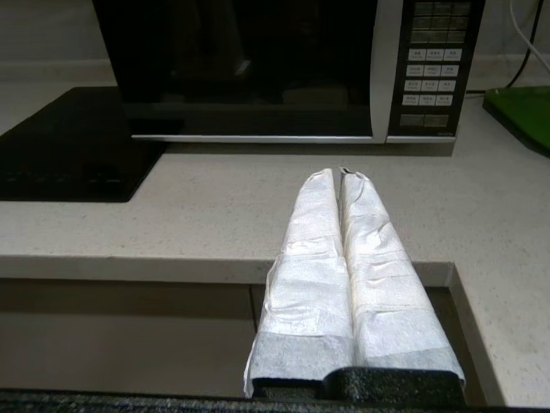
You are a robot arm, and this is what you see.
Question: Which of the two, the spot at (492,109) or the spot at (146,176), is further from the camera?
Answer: spot at (492,109)

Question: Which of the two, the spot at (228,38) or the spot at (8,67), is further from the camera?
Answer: spot at (8,67)

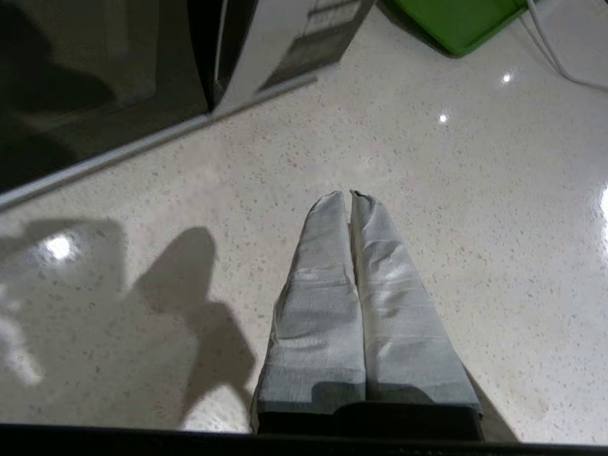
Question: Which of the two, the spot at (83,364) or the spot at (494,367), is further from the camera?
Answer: spot at (494,367)

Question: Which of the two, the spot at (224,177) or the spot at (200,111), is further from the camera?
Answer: spot at (224,177)

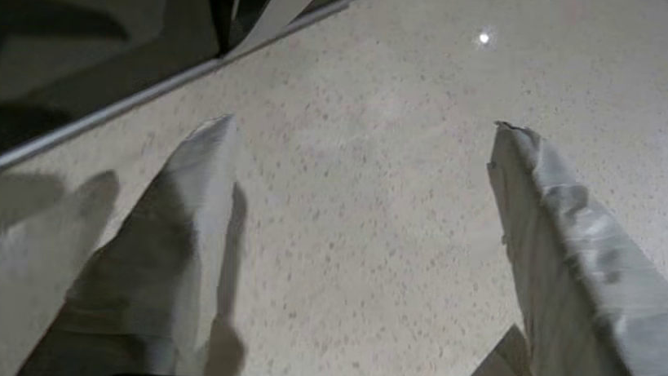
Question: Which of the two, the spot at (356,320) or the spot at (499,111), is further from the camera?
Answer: spot at (499,111)

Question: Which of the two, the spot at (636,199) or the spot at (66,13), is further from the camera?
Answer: spot at (636,199)

